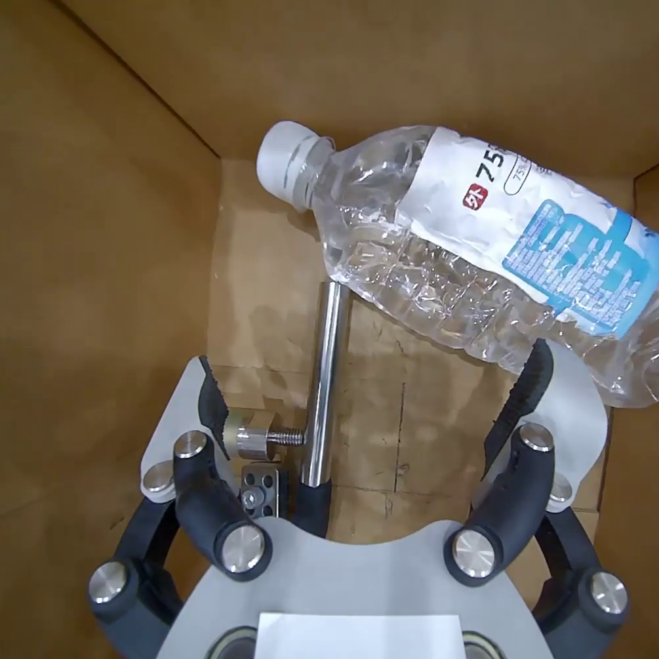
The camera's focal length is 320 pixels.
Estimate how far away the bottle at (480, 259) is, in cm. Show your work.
True size ~ 8.1 cm
Edge pixels: (439, 343), (529, 160)
Apparent size = sqrt((529 - 439)**2 + (343 - 160)**2) = 204 px
Depth = focal length * true size / apparent size = 320 * 8.1 / 204 = 12.7 cm
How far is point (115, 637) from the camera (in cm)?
5.9
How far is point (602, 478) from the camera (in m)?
0.16
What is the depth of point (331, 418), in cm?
16.3
